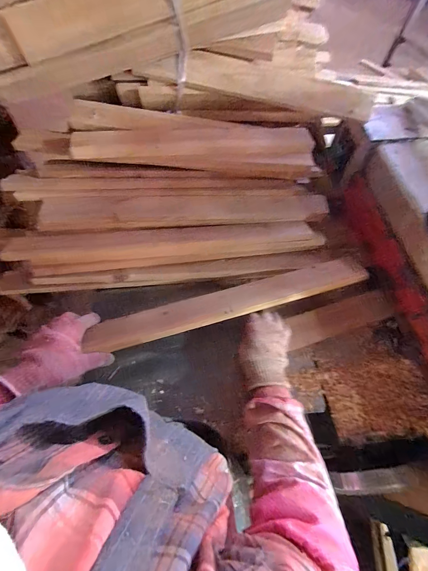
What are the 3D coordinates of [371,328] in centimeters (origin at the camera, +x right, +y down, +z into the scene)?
(32.0, 8.7, 53.8)

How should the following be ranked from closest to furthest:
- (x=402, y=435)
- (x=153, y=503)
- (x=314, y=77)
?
(x=153, y=503) → (x=402, y=435) → (x=314, y=77)

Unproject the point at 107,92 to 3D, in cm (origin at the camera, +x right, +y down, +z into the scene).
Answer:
(-22.9, -41.5, 57.0)

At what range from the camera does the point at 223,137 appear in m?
0.538

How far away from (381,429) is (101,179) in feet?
2.305

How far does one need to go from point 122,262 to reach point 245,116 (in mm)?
435

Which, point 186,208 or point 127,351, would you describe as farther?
point 186,208

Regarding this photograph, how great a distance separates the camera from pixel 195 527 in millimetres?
185

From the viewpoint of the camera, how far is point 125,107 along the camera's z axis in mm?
568

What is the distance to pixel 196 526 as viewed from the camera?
0.612ft

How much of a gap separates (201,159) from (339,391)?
52.3 cm

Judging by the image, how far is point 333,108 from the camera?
569mm

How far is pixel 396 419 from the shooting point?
1.490 ft

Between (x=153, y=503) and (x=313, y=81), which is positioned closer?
(x=153, y=503)

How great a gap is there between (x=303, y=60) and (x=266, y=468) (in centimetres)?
73.6

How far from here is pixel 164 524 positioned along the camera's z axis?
0.183 m

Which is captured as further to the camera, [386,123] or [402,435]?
[386,123]

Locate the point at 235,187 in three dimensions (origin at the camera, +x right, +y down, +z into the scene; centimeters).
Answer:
(4.6, -21.2, 57.1)

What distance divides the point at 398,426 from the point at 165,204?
592 mm

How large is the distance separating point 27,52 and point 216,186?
373 mm

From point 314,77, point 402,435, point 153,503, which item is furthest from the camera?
point 314,77

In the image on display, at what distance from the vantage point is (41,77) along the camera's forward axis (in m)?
0.465

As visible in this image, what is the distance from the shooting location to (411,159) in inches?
20.21
